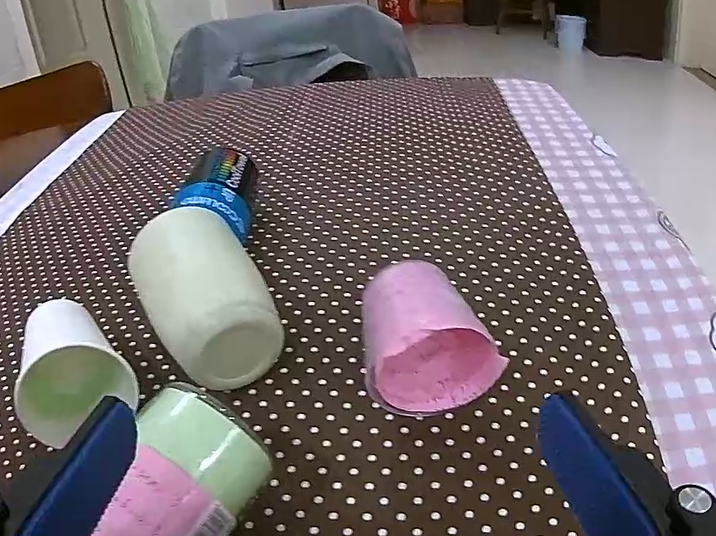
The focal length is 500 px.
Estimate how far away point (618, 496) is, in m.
0.070
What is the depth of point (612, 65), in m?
3.016
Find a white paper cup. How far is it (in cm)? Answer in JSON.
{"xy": [73, 371], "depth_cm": 26.0}
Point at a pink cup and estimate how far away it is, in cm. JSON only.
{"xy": [427, 341], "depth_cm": 24.1}
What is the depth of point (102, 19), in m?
2.041
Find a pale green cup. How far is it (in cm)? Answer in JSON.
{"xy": [204, 309], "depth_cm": 25.6}
